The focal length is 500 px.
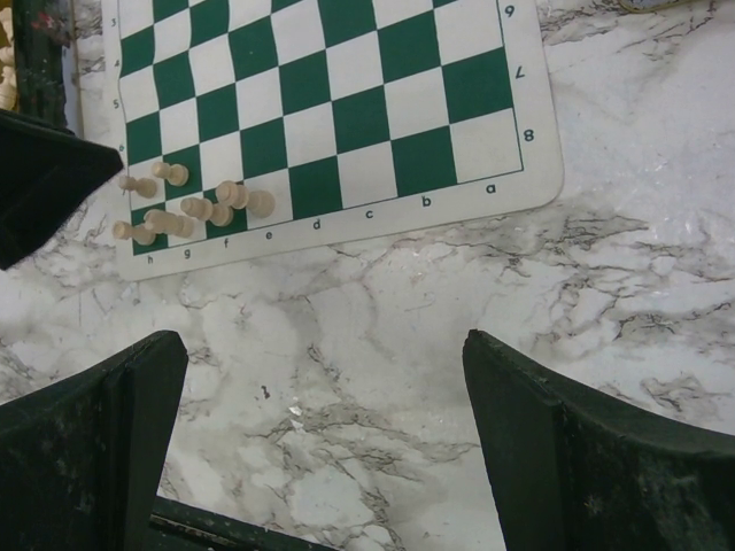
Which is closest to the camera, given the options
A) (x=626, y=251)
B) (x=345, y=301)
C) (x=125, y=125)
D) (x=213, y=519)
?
(x=626, y=251)

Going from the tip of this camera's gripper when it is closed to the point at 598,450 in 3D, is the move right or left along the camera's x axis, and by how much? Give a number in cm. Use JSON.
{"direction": "right", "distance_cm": 4.7}

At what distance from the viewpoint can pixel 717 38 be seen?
0.25m

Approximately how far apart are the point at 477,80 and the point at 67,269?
0.36 metres

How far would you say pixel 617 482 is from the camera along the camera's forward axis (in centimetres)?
6.8

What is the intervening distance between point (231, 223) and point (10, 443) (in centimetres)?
29.5

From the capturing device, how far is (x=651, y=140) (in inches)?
10.28

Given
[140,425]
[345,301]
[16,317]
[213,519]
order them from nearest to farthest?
1. [140,425]
2. [345,301]
3. [213,519]
4. [16,317]

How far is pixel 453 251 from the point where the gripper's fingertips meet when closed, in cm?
16.4

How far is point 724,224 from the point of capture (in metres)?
0.25

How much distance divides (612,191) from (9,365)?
1.677 ft

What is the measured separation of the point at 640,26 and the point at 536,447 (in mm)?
260

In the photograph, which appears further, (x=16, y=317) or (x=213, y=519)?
(x=16, y=317)

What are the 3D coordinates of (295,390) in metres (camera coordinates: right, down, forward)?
(-0.048, 0.077, 0.330)

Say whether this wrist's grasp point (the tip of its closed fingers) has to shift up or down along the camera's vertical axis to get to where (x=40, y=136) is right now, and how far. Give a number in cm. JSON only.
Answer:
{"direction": "up", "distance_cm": 8.3}

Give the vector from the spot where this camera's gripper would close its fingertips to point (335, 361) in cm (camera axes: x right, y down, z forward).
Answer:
(-0.7, 3.5, 17.2)

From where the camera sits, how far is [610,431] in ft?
0.25

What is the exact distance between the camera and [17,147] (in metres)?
0.21

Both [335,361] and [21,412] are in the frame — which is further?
[335,361]

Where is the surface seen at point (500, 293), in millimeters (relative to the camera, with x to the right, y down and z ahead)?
(74, 10, 285)

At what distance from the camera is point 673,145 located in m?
0.26

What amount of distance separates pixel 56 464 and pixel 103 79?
0.42 meters

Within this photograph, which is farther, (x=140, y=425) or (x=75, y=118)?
(x=75, y=118)

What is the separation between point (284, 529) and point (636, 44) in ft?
1.17

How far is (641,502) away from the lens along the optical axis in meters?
0.06

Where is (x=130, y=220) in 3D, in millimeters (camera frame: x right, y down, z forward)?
(-192, -44, 391)

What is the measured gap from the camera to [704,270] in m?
0.25
